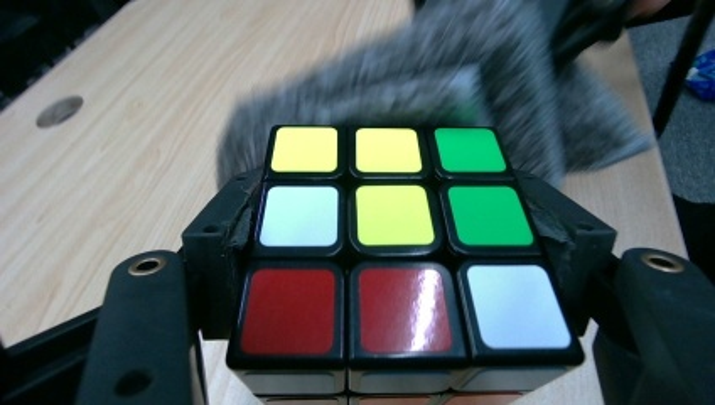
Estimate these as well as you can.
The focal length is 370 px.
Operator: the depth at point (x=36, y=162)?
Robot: 32.9 centimetres
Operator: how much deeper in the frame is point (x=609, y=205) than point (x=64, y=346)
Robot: 13.9 centimetres
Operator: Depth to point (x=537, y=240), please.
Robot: 7.3 centimetres
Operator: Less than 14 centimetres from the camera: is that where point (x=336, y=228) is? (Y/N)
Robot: Y
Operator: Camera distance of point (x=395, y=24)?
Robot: 35.4 centimetres
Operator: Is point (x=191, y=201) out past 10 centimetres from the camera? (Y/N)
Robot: Y
